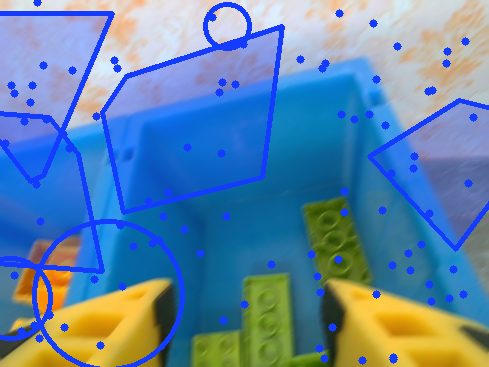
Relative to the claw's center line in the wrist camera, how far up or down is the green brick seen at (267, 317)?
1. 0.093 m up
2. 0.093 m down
2
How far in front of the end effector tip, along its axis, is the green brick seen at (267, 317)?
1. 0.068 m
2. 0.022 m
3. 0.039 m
1
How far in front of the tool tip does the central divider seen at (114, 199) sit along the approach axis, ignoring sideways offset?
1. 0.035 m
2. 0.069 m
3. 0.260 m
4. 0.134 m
2
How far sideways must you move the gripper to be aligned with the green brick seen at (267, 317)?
0.013 m to the right
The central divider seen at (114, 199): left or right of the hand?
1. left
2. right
1
